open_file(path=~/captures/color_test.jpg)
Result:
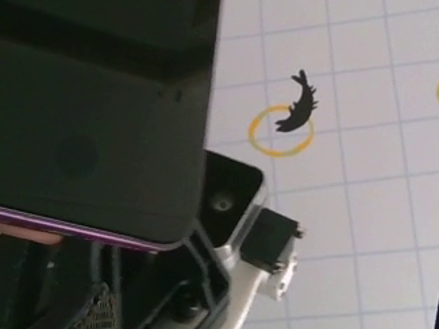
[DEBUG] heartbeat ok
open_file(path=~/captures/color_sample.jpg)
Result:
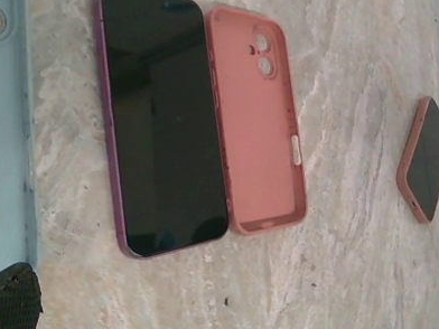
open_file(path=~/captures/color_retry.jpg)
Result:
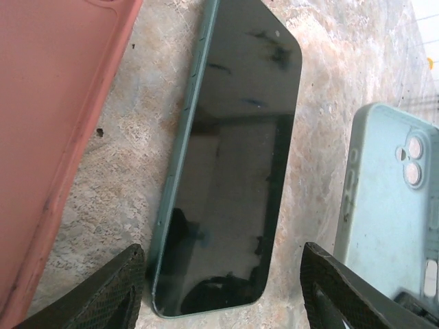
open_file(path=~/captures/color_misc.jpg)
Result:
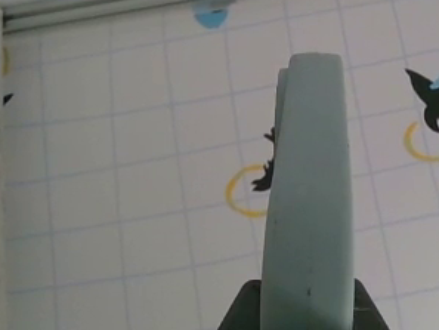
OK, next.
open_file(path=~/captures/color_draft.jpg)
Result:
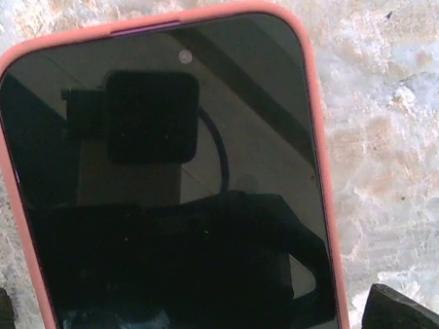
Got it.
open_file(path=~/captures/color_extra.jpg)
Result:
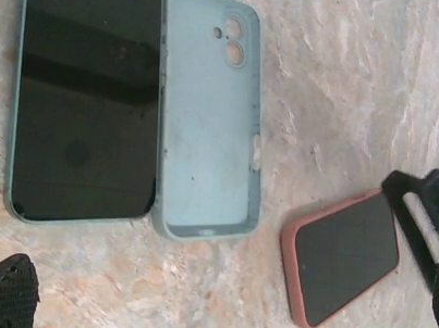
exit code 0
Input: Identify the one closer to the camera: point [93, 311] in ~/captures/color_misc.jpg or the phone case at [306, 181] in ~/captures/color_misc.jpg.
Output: The phone case at [306, 181] in ~/captures/color_misc.jpg.
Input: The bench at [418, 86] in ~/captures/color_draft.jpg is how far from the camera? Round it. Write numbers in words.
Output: Eleven centimetres.
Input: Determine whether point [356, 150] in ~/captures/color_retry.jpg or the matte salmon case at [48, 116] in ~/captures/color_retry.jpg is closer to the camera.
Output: The matte salmon case at [48, 116] in ~/captures/color_retry.jpg.
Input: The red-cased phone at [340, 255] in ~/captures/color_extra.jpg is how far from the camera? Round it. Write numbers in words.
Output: Thirty-two centimetres.
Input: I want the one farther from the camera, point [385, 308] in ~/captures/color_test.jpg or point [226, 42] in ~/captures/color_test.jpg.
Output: Point [226, 42] in ~/captures/color_test.jpg.
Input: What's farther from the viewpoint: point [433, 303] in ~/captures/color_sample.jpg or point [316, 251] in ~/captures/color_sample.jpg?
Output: Point [433, 303] in ~/captures/color_sample.jpg.
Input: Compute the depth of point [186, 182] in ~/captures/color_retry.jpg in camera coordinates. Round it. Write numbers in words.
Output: Ten centimetres.
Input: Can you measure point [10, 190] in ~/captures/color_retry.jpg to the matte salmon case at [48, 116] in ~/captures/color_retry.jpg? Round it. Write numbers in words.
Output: Two centimetres.
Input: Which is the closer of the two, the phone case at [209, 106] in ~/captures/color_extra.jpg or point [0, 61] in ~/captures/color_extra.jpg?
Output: Point [0, 61] in ~/captures/color_extra.jpg.
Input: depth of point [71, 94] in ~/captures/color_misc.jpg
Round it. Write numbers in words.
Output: Eighty-one centimetres.
